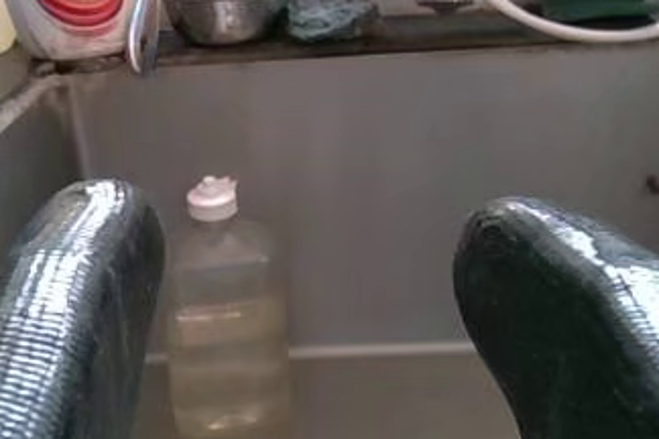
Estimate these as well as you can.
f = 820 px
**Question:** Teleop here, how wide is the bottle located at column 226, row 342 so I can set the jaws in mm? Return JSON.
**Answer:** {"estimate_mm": 72}

